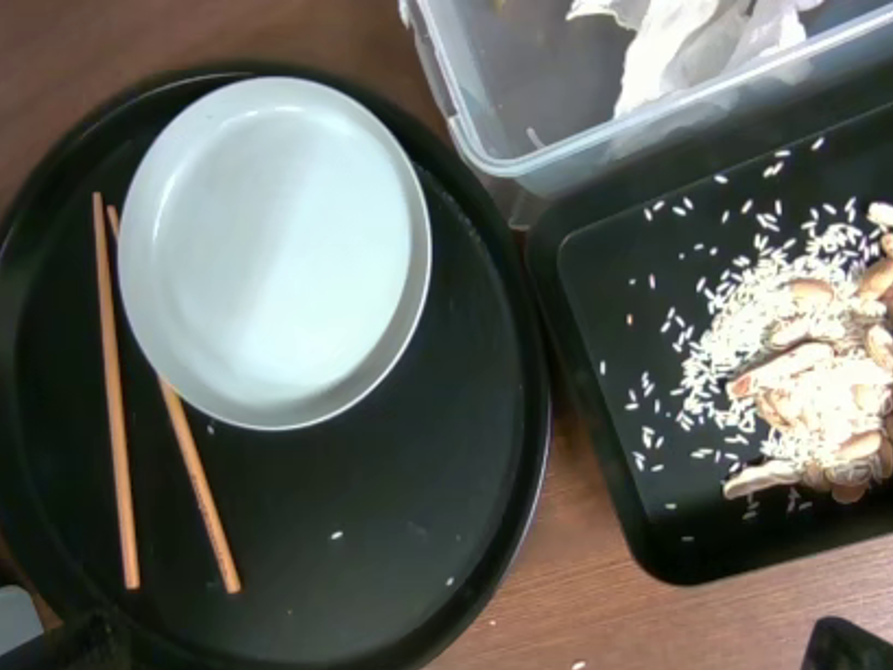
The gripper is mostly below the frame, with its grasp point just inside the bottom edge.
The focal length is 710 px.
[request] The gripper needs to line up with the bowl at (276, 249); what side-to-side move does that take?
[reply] That's 107 millimeters to the left.
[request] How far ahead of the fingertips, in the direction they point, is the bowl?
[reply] 325 millimeters.
